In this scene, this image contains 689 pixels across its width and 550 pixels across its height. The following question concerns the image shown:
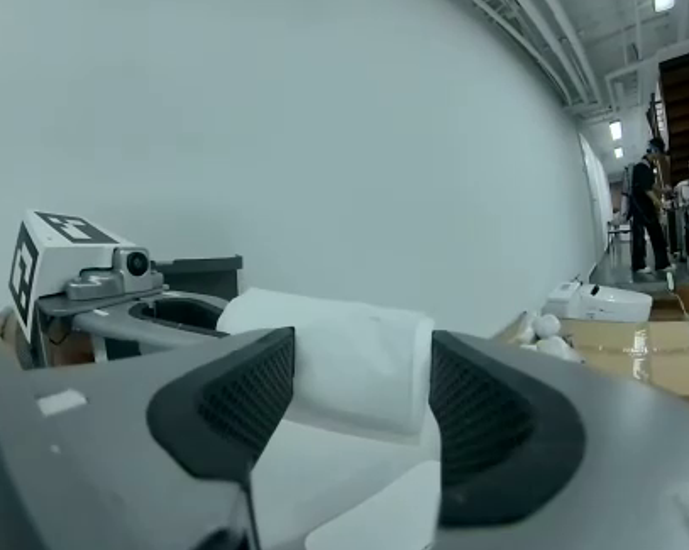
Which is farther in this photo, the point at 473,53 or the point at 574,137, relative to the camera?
the point at 574,137

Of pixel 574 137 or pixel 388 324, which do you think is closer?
pixel 388 324

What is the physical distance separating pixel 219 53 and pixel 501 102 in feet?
4.59

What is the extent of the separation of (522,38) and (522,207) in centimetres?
127.4

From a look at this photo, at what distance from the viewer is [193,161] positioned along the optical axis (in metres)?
0.43

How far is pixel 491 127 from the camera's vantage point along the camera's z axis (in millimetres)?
967

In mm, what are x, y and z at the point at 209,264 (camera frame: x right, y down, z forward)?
(-213, -9, 387)

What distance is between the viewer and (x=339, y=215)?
604 millimetres

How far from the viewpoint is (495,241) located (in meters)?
0.99

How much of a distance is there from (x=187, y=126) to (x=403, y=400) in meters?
0.56

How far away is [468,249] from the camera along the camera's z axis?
885 mm

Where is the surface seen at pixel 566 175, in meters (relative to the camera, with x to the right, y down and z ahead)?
(1.953, -0.769, 1.661)

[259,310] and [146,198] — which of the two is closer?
[259,310]

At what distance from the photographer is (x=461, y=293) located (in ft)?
2.87

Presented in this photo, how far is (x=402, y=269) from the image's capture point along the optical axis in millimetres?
719

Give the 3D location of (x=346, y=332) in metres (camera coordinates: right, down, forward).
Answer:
(0.001, 0.024, 0.111)

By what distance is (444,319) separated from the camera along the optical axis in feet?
2.73

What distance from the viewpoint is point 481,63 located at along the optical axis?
3.054 feet

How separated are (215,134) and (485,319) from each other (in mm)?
1087

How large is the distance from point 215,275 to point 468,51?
144.1 cm

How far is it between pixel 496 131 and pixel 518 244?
1.925ft

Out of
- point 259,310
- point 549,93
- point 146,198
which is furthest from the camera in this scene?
point 549,93

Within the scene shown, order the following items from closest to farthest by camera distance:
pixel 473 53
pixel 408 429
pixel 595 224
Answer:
pixel 408 429, pixel 473 53, pixel 595 224
